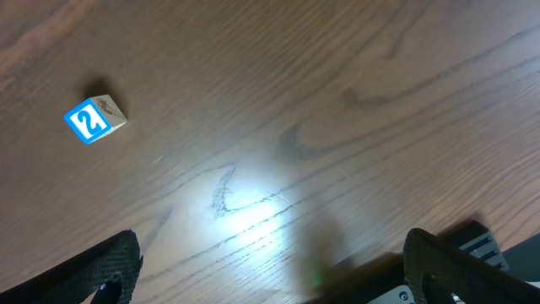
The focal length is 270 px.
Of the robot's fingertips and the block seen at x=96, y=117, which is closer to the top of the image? The block seen at x=96, y=117.
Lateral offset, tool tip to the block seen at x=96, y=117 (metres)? 0.143 m to the left.
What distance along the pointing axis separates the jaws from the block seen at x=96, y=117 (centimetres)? Around 14.3 cm.
